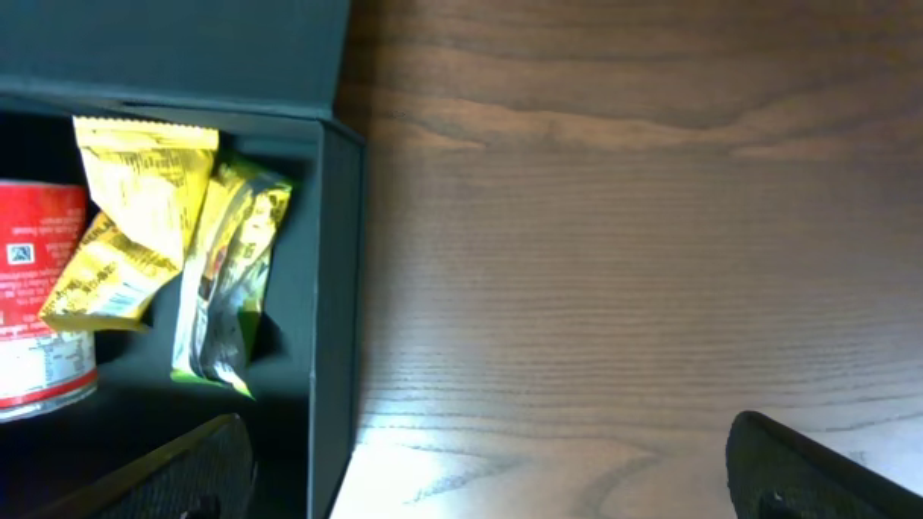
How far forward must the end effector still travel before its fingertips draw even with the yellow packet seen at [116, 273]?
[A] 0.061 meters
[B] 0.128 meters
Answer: B
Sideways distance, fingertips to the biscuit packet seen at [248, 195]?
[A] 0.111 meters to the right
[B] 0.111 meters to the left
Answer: B
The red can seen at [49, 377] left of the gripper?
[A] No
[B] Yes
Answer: B
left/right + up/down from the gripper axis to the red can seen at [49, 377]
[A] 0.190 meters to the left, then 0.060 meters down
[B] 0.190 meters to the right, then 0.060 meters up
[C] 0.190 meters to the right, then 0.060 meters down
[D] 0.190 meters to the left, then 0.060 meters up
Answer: A
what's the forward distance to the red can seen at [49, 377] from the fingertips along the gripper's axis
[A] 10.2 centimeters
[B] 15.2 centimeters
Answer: A
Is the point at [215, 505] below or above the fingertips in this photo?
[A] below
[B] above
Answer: A
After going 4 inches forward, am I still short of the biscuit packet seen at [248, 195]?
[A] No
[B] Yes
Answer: B
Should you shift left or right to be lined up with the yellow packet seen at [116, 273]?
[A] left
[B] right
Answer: A
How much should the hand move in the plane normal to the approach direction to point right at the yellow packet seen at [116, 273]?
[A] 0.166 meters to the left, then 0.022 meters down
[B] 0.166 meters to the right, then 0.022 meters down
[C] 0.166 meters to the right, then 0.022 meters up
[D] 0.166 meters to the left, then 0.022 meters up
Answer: A
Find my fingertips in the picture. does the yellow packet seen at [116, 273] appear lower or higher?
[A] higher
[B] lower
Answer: A
